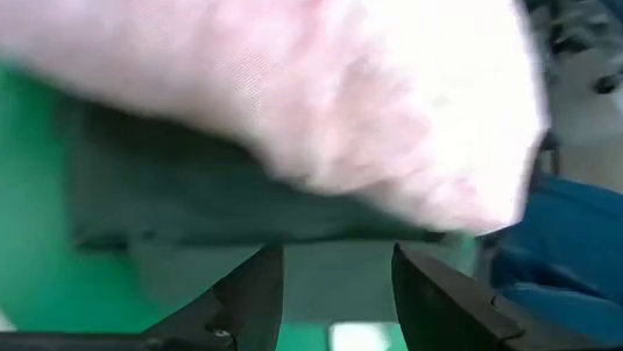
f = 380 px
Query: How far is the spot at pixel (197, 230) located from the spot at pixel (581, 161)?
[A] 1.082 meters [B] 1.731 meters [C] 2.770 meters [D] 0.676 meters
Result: [C]
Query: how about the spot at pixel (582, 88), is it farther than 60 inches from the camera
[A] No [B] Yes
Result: [B]
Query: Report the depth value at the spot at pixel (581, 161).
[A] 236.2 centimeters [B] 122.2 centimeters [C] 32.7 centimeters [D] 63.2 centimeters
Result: [A]
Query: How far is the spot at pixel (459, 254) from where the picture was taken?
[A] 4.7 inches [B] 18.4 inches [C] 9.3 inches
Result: [C]
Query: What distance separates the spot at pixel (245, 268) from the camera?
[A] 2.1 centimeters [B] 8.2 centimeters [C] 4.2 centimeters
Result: [B]
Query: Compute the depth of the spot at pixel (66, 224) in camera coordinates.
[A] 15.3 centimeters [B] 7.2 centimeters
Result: [A]
